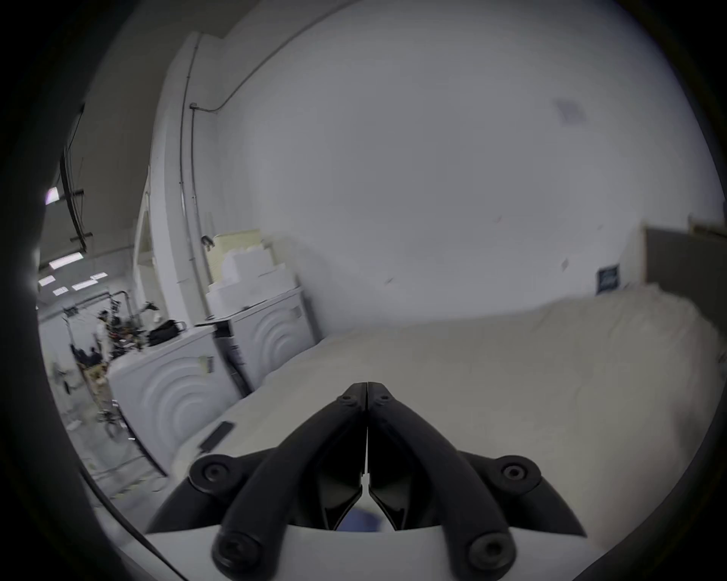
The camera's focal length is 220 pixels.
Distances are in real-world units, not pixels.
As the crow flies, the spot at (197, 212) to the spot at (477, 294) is 2.32 m.
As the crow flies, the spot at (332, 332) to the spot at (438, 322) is 0.76 m.
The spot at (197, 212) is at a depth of 1.50 m.
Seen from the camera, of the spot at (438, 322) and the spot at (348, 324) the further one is the spot at (348, 324).
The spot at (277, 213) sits 1.51 m from the camera.
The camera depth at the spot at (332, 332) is 1.54 m.
